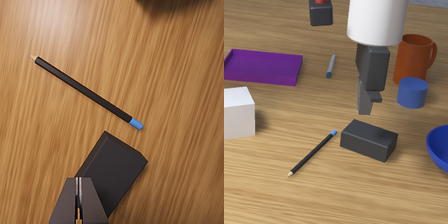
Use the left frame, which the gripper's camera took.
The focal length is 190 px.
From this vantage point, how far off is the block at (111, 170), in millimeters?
185 millimeters.
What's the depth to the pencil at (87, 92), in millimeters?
196 millimeters.
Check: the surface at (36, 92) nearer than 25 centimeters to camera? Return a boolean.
True
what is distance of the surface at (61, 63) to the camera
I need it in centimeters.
19.6 centimeters.
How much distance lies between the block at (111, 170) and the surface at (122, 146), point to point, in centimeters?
2.5 centimeters.
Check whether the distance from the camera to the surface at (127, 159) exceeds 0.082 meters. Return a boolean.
True
